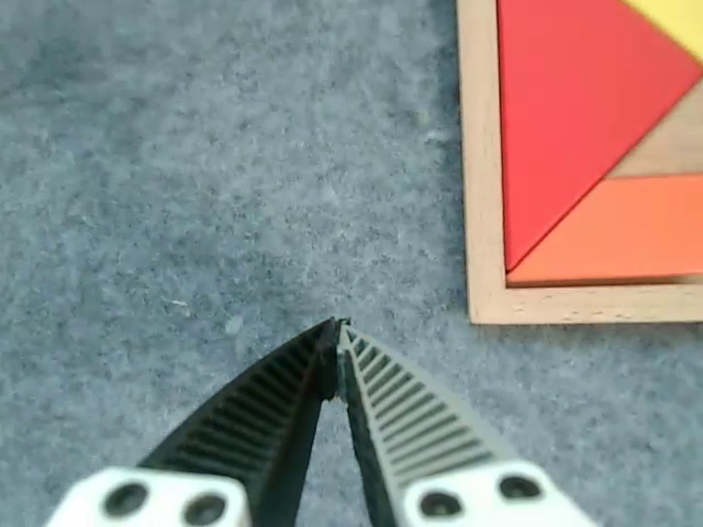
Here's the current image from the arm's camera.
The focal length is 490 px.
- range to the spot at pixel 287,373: 0.109 m
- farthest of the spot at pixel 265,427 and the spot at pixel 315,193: the spot at pixel 315,193
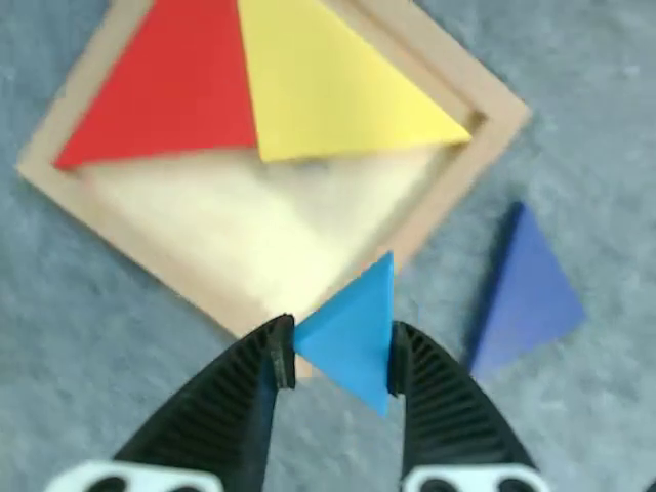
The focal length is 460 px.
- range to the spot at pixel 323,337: 0.115 m
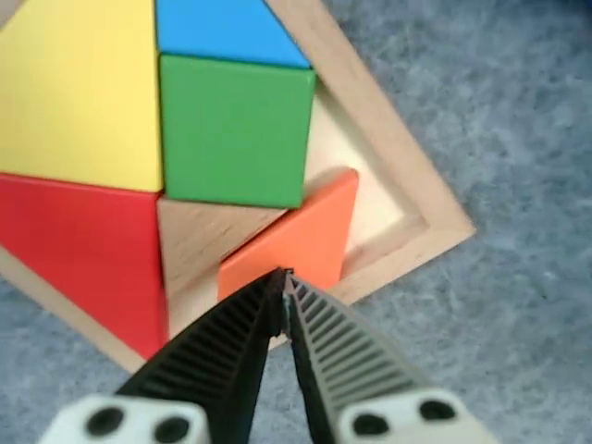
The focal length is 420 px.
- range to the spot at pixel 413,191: 0.110 m
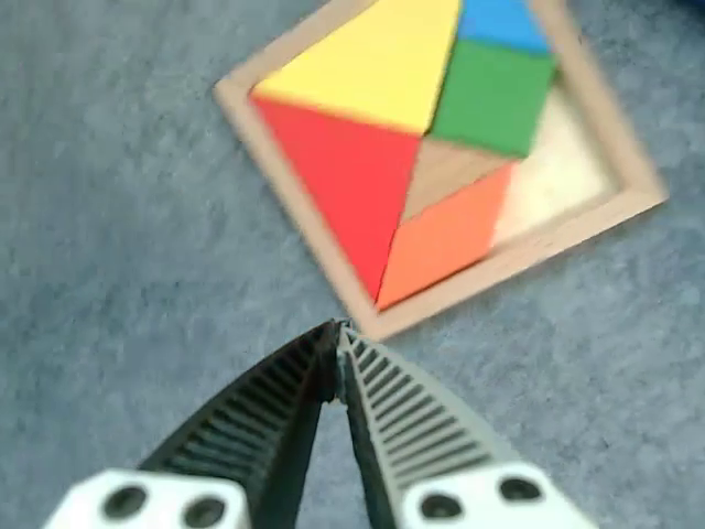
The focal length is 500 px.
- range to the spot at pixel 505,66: 0.173 m
